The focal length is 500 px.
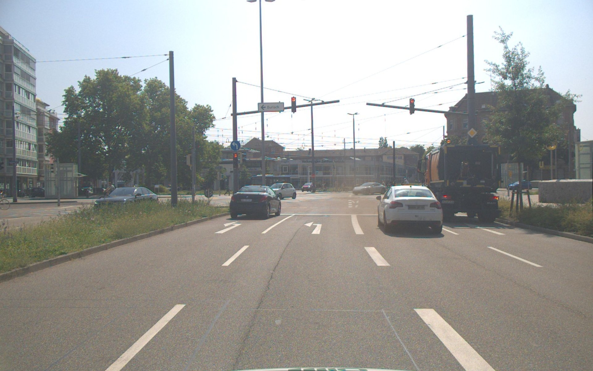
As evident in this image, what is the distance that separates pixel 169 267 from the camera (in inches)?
357

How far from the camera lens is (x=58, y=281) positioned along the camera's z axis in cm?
779

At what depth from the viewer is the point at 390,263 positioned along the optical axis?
388 inches

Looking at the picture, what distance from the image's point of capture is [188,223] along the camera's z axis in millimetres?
17578

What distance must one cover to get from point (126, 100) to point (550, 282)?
79.3 metres

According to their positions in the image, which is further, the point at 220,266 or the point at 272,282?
the point at 220,266

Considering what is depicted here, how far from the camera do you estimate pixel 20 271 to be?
7895mm

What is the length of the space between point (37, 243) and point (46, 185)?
58057mm

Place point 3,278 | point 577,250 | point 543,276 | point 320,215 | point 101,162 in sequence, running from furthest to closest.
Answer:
1. point 101,162
2. point 320,215
3. point 577,250
4. point 543,276
5. point 3,278

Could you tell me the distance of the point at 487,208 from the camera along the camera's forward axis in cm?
2004

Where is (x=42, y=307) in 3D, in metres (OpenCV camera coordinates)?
(-3.22, 1.48, 6.19)

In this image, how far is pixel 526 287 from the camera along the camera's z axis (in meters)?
7.62

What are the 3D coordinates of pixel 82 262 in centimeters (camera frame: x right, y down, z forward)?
(-416, 145, 948)

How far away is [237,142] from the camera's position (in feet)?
94.3

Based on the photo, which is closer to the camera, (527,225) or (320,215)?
(527,225)

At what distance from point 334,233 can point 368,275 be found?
23.3 feet

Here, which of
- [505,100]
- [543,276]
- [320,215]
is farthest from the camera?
[320,215]

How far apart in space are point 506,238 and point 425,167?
11525 mm

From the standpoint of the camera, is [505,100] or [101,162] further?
[101,162]

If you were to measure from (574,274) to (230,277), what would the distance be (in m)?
5.89

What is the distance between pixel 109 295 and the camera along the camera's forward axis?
678 cm

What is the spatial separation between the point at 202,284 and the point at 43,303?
7.24 ft

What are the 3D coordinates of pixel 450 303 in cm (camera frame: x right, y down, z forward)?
(191, 147, 639)
